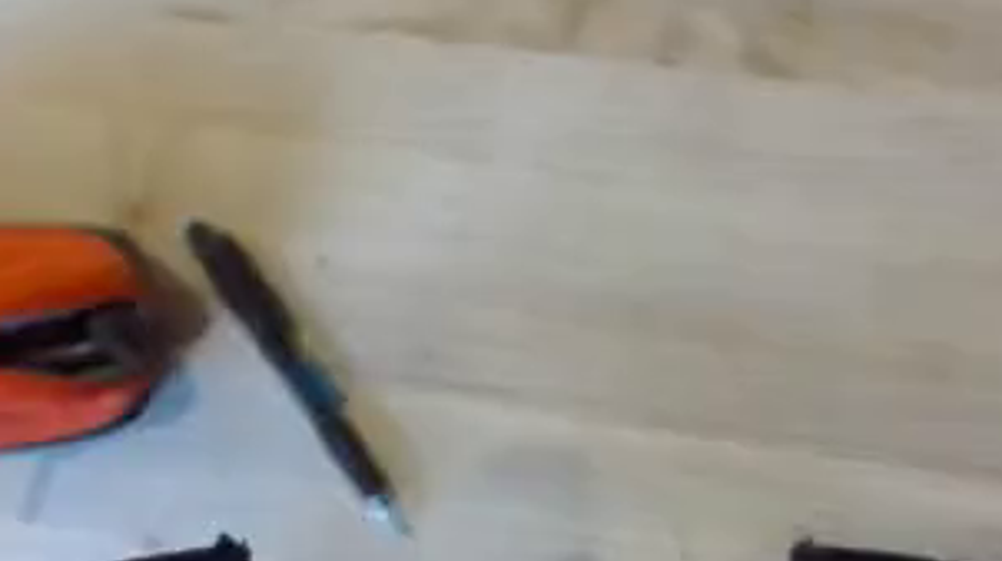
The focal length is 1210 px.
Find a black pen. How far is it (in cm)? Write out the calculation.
Position in the image: (247, 293)
Edge pixels: (199, 224), (411, 533)
Size in pixels = √((411 − 199)² + (533 − 224)²) = 375 px
Actual size ≈ 14.6 cm
Depth = focal length × actual size / size in pixels = 1210 × 14.6 / 375 = 47.1 cm
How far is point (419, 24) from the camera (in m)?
0.475
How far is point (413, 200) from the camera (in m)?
0.469
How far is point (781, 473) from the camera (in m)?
0.441
